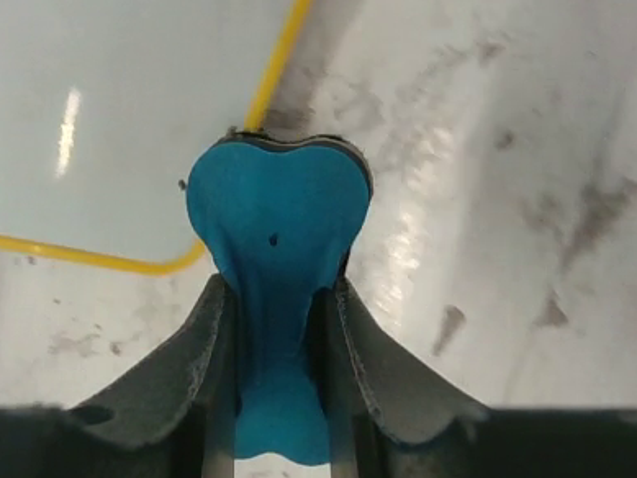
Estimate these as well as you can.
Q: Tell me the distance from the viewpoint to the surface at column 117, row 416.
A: I'd estimate 2.9 inches.
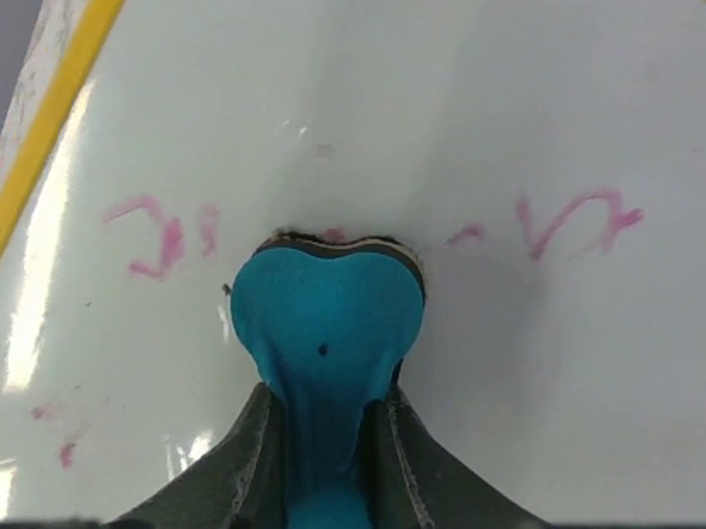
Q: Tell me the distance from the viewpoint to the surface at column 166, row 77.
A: I'd estimate 5.5 inches.
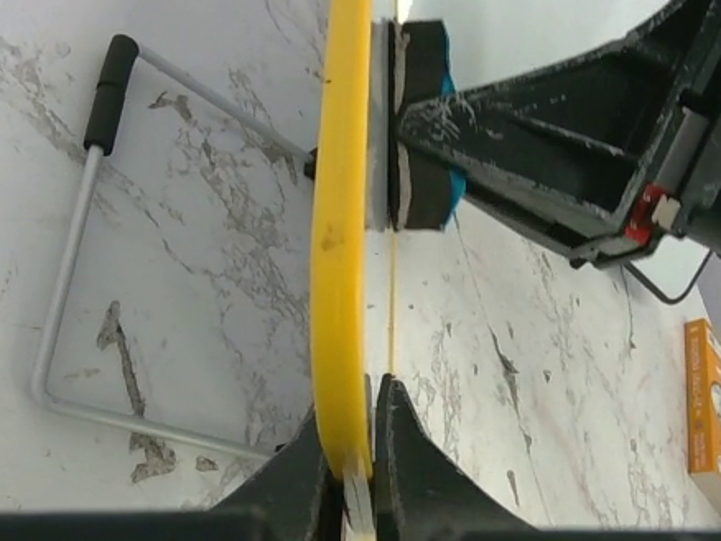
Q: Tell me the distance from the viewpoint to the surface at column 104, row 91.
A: I'd estimate 9.9 inches.
